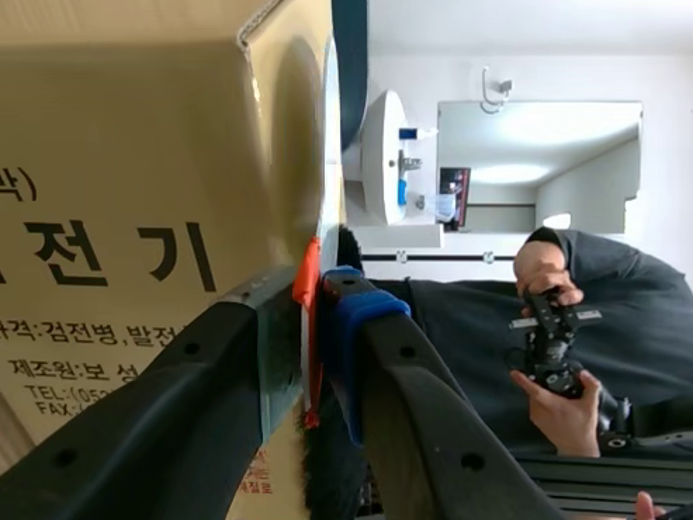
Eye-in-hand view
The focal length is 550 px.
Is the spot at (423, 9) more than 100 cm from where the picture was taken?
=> yes
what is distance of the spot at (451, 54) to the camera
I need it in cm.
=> 241.5
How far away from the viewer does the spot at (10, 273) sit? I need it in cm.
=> 14.1
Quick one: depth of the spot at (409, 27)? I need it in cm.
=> 221.3
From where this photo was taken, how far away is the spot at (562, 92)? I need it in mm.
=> 2330
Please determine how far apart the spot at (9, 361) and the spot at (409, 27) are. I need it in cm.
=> 229.2
